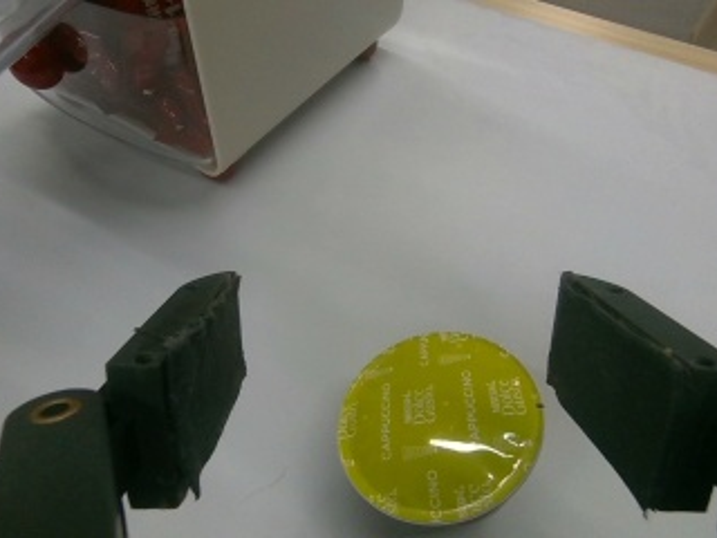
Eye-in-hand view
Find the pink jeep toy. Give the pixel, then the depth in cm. The camera can't see the pink jeep toy from here.
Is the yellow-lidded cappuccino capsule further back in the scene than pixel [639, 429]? Yes.
